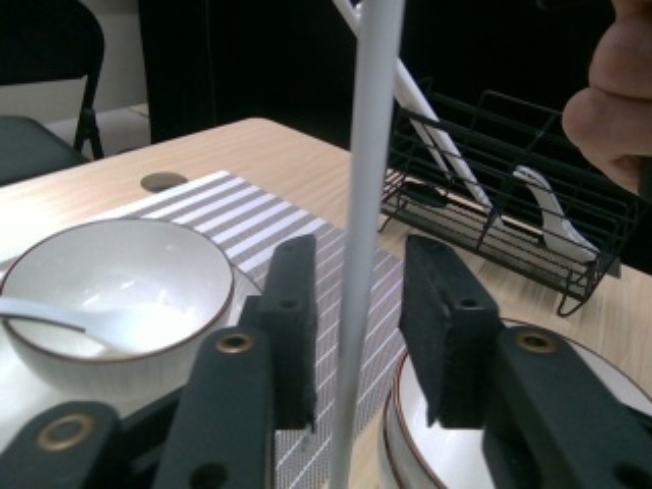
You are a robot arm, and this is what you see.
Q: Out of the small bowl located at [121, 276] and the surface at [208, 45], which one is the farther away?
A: the surface at [208, 45]
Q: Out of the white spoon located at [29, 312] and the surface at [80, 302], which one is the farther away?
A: the surface at [80, 302]
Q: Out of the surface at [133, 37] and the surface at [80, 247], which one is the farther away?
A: the surface at [133, 37]
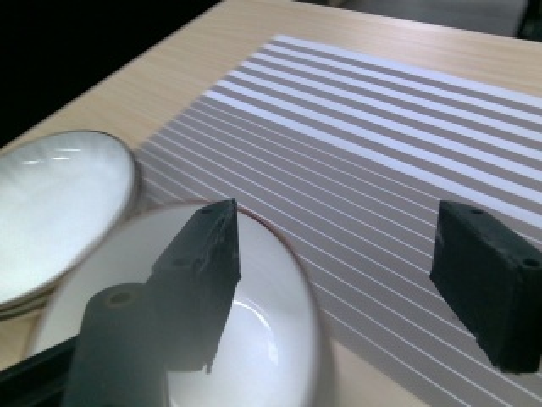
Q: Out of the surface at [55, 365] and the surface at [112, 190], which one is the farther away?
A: the surface at [112, 190]
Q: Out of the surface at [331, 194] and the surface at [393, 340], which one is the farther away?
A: the surface at [331, 194]
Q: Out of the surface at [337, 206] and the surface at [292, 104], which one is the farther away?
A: the surface at [292, 104]
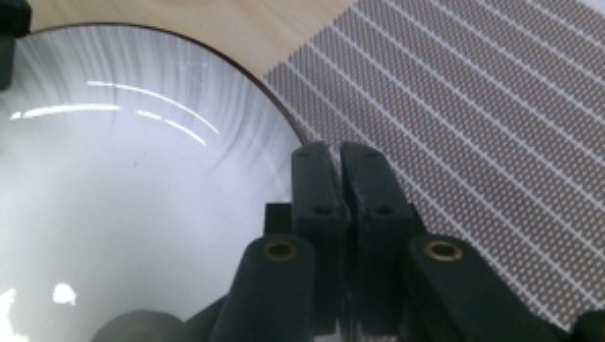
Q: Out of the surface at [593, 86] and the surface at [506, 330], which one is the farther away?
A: the surface at [593, 86]
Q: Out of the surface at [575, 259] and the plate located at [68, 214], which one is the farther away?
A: the plate located at [68, 214]
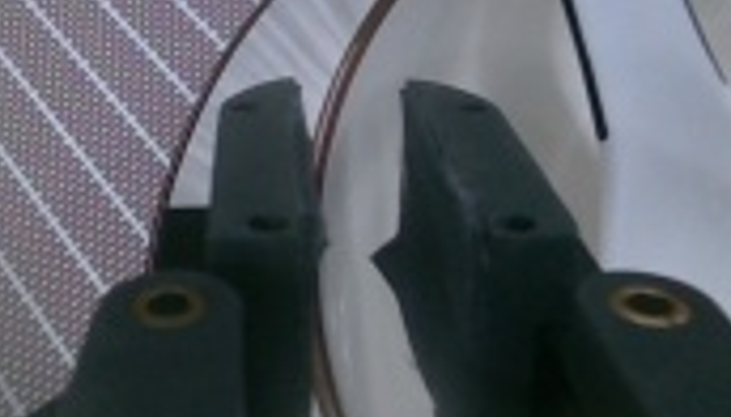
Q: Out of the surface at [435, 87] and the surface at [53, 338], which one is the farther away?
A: the surface at [53, 338]
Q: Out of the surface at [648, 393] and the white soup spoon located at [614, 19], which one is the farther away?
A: the white soup spoon located at [614, 19]
